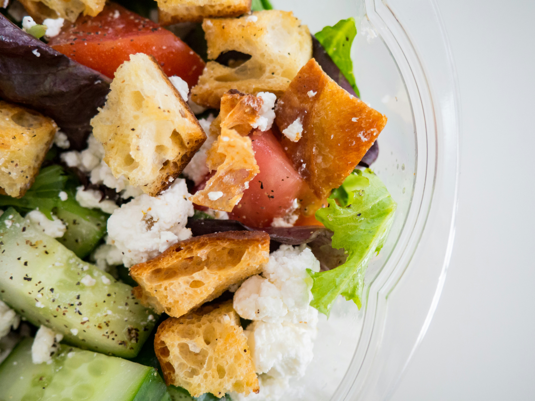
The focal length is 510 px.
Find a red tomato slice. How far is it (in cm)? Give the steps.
Pixel: (268, 184)
Edges: (259, 226), (274, 136)
Apparent size = √((274 − 259)² + (226 − 136)²) = 91 px
Actual size ≈ 2.0 cm
Distance from the camera = focal length × actual size ÷ apparent size = 510 × 2.0 ÷ 91 = 11.2 cm
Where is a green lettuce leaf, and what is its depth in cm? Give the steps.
Pixel: (356, 241)
Edges: (325, 313), (378, 177)
Apparent size = √((378 − 325)² + (313 − 177)²) = 146 px
Actual size ≈ 3.2 cm
Distance from the camera = focal length × actual size ÷ apparent size = 510 × 3.2 ÷ 146 = 11.2 cm
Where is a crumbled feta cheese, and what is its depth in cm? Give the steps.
Pixel: (151, 224)
Edges: (117, 246), (190, 195)
Apparent size = √((190 − 117)² + (246 − 195)²) = 89 px
Actual size ≈ 1.9 cm
Distance from the camera = focal length × actual size ÷ apparent size = 510 × 1.9 ÷ 89 = 10.9 cm
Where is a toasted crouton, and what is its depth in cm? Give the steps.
Pixel: (146, 126)
Edges: (132, 55), (159, 192)
Apparent size = √((159 − 132)² + (192 − 55)²) = 140 px
Actual size ≈ 2.9 cm
Distance from the camera = focal length × actual size ÷ apparent size = 510 × 2.9 ÷ 140 = 10.6 cm
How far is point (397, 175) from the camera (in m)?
0.133
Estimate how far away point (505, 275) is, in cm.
16.5
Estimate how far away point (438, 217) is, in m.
0.130
